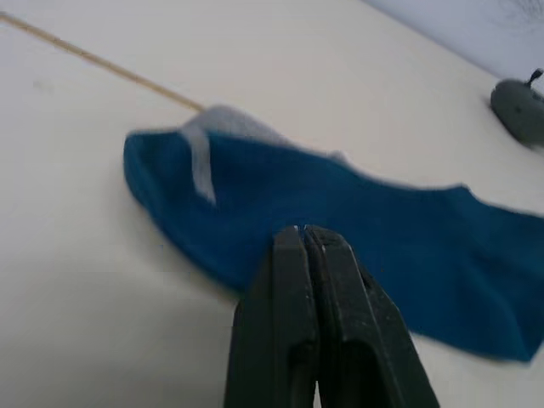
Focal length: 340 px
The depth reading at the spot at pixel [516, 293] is 164mm.
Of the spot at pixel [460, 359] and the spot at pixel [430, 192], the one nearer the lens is the spot at pixel [460, 359].
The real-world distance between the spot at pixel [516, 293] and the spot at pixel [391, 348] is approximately 149mm.
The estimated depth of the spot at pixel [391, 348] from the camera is 57mm.
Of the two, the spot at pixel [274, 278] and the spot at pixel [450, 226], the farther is the spot at pixel [450, 226].
